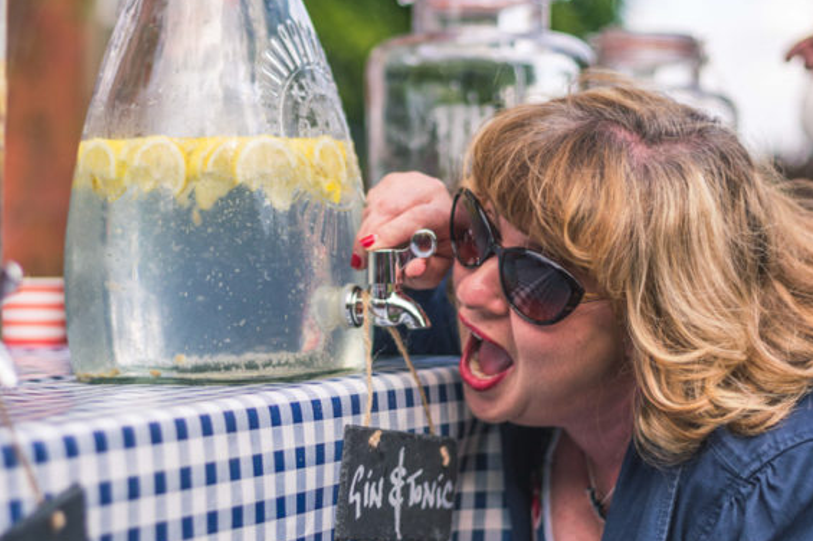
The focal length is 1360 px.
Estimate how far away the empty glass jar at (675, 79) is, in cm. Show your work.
Opposite edges: (591, 44), (733, 103)
Actual span ≈ 28.1 cm
Span in pixels = √((733 - 591)² + (103 - 44)²) = 154 px
Distance = focal length × actual span / span in pixels = 1360 × 28.1 / 154 = 248.2 cm
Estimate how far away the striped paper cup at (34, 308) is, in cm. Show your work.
Opposite edges: (34, 277), (34, 348)
Actual span ≈ 8.9 cm
Span in pixels = 348 - 277 = 71 px
Distance = focal length × actual span / span in pixels = 1360 × 8.9 / 71 = 170.5 cm
